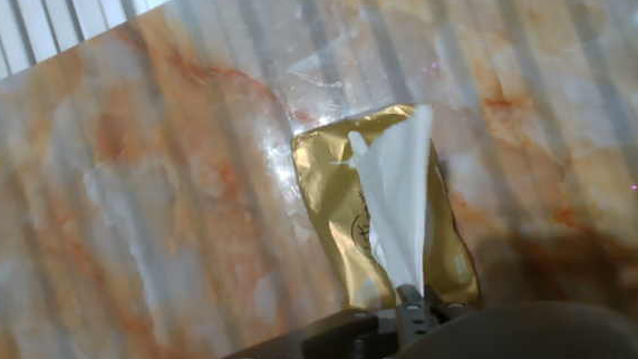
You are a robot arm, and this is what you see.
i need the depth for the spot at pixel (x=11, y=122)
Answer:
42.1 cm
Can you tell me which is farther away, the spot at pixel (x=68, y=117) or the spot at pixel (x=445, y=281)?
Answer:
the spot at pixel (x=68, y=117)
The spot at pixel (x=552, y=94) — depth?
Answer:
35.8 cm
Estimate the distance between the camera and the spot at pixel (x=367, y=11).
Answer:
37.9 cm
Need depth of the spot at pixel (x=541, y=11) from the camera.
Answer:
36.0 cm
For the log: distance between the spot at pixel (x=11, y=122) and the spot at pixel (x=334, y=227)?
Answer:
28.9 cm
